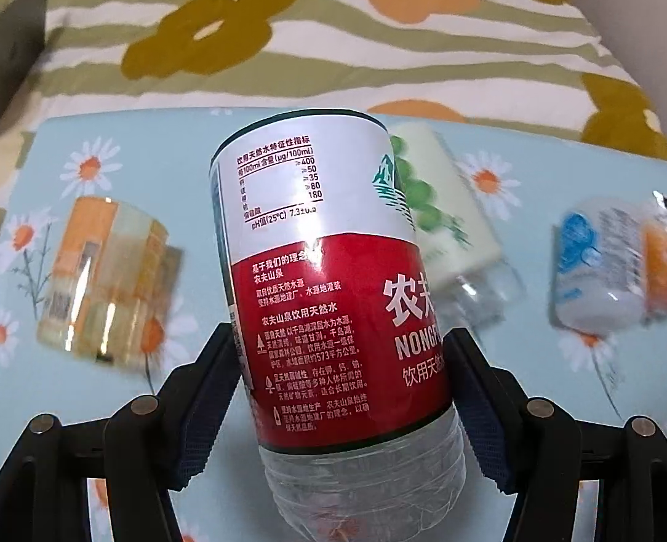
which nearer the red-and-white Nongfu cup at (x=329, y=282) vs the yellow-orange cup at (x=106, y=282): The red-and-white Nongfu cup.
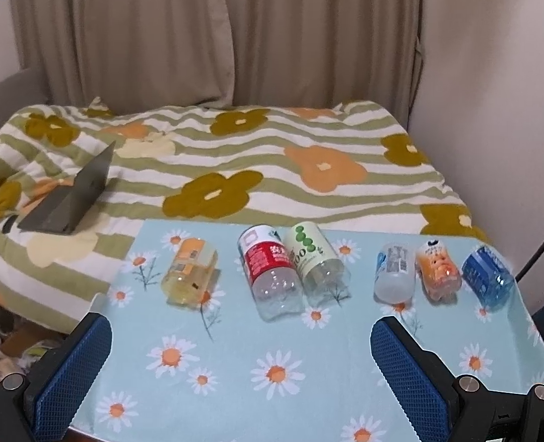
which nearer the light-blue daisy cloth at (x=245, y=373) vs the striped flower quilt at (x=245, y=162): The light-blue daisy cloth.
